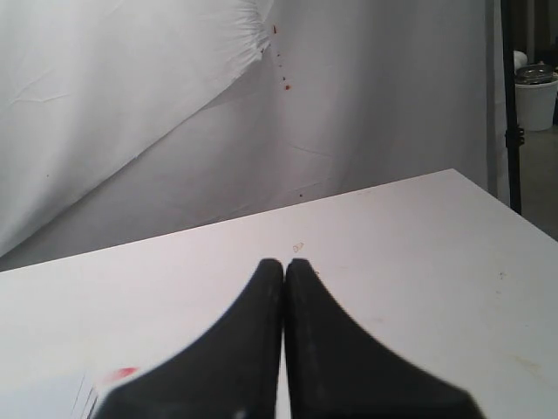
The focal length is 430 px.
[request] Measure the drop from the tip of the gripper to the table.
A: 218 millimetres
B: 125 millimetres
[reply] A
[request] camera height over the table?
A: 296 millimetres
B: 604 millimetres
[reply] A
